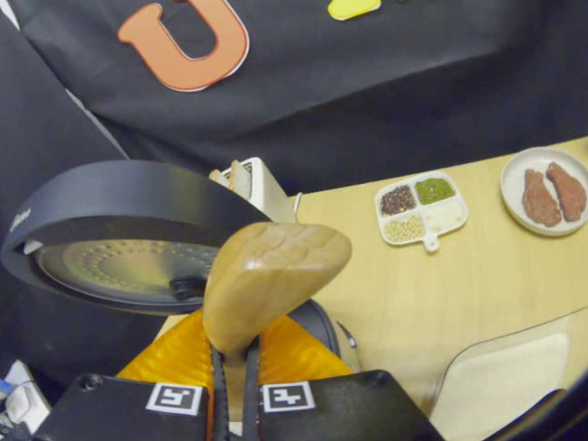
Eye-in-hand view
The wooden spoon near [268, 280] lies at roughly 79 millimeters from the camera.
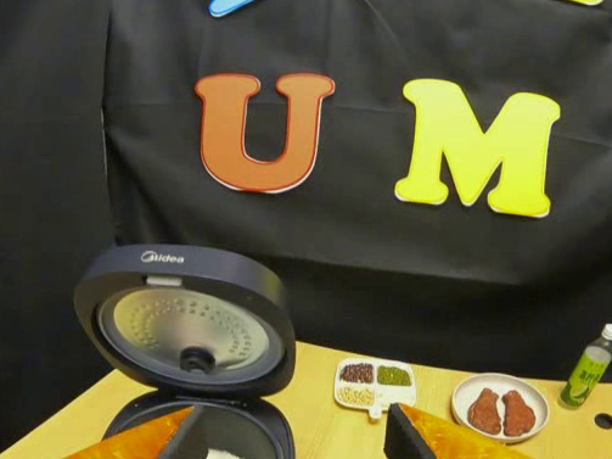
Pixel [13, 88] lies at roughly 626 millimeters from the camera.
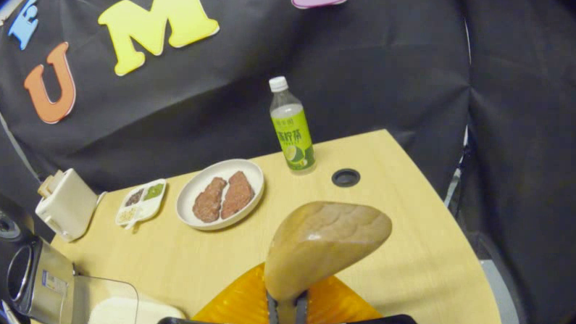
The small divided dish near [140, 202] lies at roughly 524 millimeters from the camera.
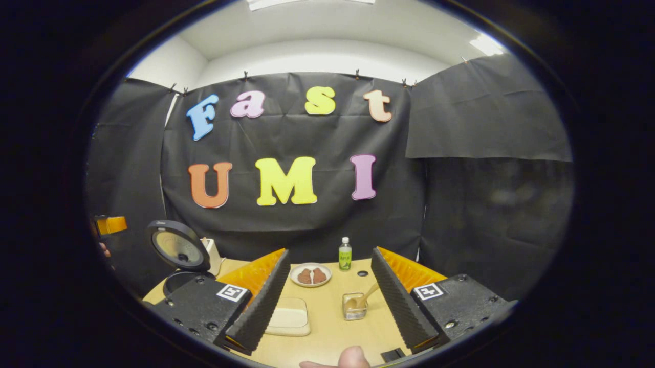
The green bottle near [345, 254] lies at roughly 729 millimeters from the camera.
